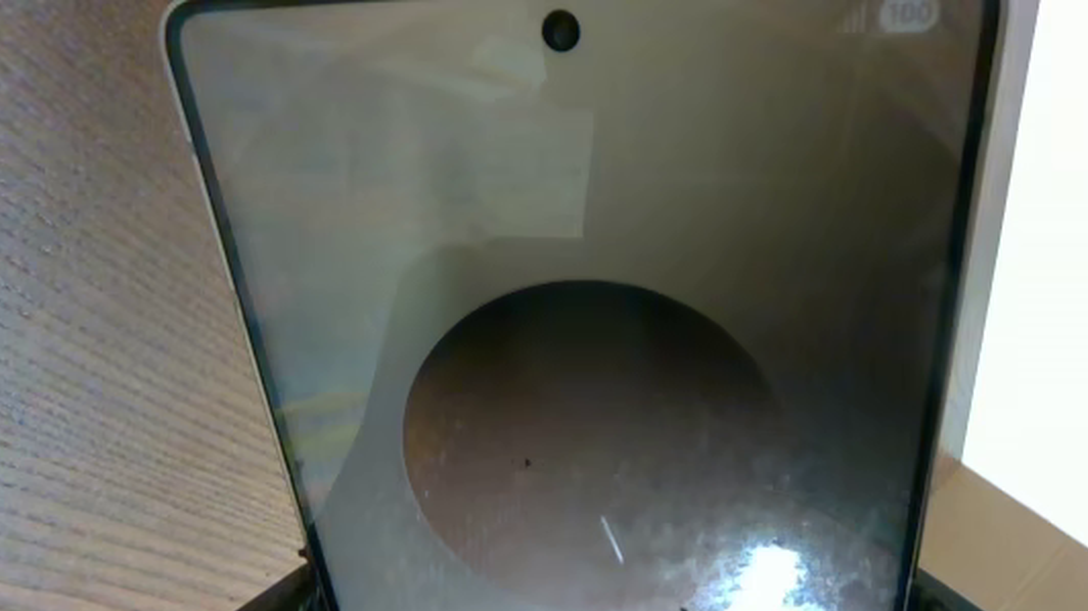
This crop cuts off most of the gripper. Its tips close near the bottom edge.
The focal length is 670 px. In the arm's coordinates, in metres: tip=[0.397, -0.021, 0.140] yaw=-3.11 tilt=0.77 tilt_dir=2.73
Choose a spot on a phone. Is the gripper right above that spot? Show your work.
Phone: at (592, 213)
Going straight down, the gripper lands at: (624, 604)
Gap right in the picture ~ 0.011 m, after correcting for the viewing angle (in raw pixels, the point is left of the landing spot)
Gap up in the picture ~ 0.051 m
Picture right, in the arm's axes = (cos(yaw), sin(yaw)) = (cos(-3.11), sin(-3.11)) = (-1.000, -0.032)
Picture up, in the arm's axes = (-sin(yaw), cos(yaw)) = (0.032, -1.000)
Move = gap right * picture right + gap up * picture up = 0.011 * (-1.000, -0.032) + 0.051 * (0.032, -1.000) = (-0.009, -0.051) m
Goal = tip + move = (0.397, -0.021) + (-0.009, -0.051) = (0.388, -0.072) m
Distance to move = sqrt((-0.009)**2 + (-0.051)**2) = 0.052 m
Lined up (within 0.02 m)? 0.052 >= 0.02, so no
